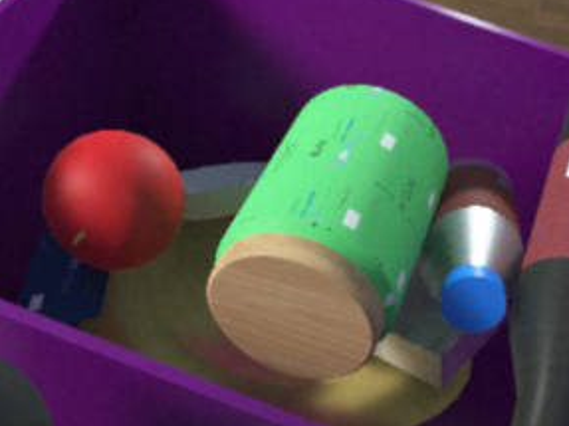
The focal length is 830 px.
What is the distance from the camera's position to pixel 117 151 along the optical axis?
0.42 metres

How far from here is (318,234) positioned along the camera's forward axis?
0.35m

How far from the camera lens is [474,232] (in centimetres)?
40.5

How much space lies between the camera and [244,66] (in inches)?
22.74

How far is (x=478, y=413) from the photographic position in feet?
1.86

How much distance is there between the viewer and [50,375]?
0.34 metres
